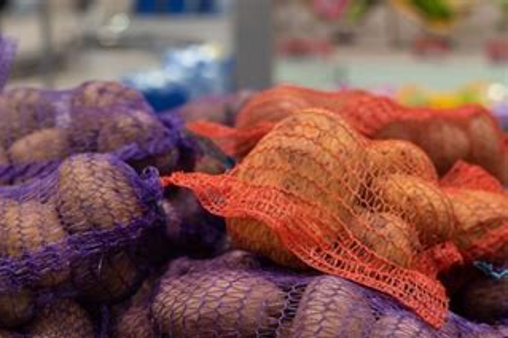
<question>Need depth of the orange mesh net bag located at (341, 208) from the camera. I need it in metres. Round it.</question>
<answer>1.19</answer>
